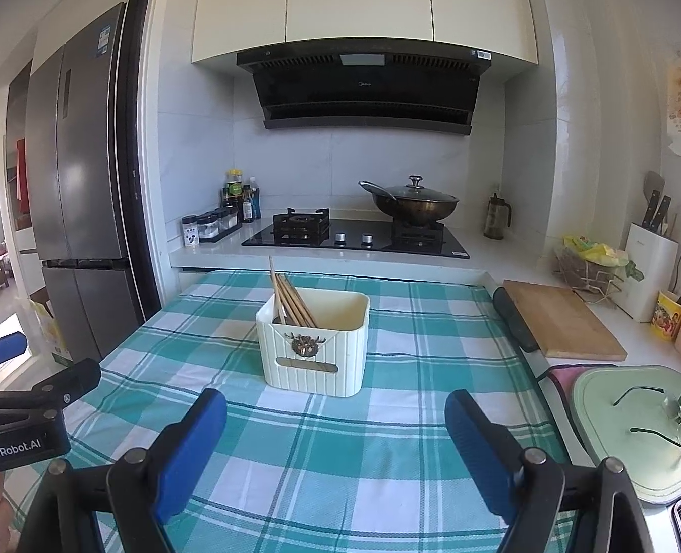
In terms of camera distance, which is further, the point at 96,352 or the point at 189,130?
the point at 96,352

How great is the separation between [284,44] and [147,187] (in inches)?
26.26

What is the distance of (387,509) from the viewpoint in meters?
0.273

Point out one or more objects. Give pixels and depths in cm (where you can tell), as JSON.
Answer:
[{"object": "lidded wok", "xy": [410, 203], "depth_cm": 96.0}, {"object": "knife block", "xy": [649, 269]}, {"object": "cream ribbed utensil box", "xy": [317, 347], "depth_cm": 42.1}, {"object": "wooden cutting board", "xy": [561, 319], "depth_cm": 51.7}, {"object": "teal plaid tablecloth", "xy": [390, 500], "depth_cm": 28.5}]

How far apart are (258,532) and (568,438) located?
0.421 m

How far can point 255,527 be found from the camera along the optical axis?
0.798ft

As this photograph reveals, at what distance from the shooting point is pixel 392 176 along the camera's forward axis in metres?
1.320

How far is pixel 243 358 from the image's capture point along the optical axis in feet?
1.767

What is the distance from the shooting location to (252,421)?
39.8 cm

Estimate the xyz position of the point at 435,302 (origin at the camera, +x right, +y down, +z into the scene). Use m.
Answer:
(0.240, 0.063, 0.754)

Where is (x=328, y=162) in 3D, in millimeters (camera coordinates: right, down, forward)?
(-54, -521, 1337)

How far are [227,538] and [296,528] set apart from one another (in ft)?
0.259

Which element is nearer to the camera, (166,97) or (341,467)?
(341,467)

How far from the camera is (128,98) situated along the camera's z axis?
2.251ft

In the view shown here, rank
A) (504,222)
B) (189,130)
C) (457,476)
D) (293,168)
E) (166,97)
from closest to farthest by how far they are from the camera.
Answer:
(457,476) → (166,97) → (189,130) → (504,222) → (293,168)

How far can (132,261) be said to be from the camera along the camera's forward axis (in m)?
0.912

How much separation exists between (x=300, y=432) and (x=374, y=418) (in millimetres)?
110

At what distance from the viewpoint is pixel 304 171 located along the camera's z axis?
1365mm
